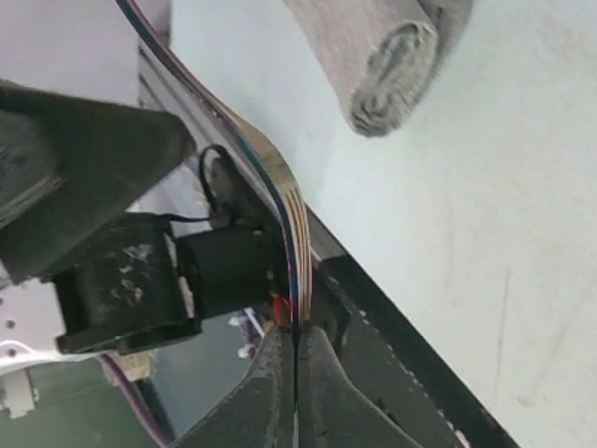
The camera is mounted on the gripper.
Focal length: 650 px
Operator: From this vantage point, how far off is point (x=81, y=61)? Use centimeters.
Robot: roughly 66.0 centimeters
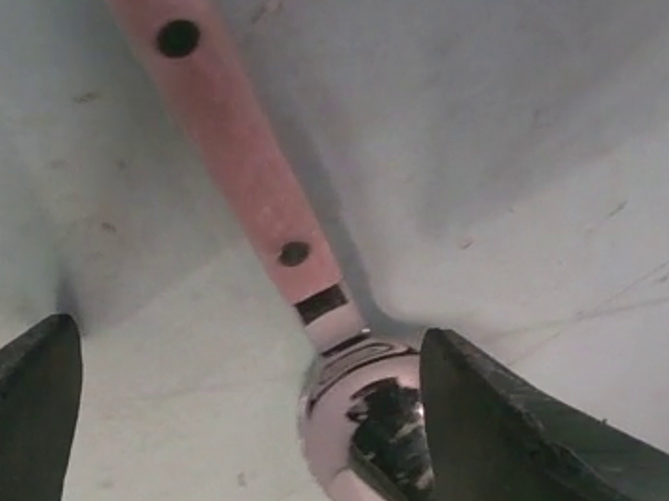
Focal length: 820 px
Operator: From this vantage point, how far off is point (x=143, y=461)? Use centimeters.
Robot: roughly 18.7 centimeters
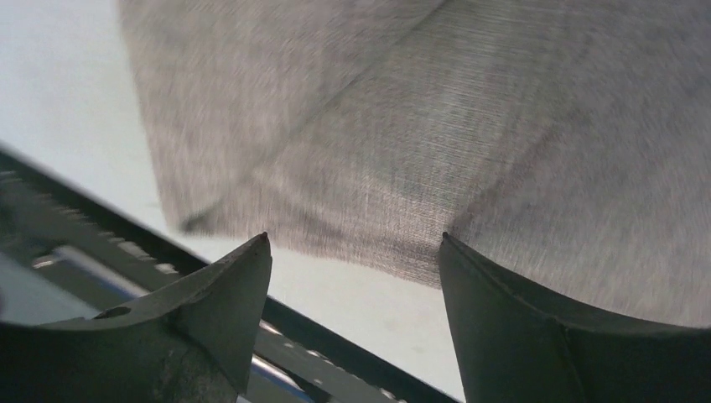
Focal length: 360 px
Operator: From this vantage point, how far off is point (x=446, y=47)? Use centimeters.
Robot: roughly 11.3 centimeters
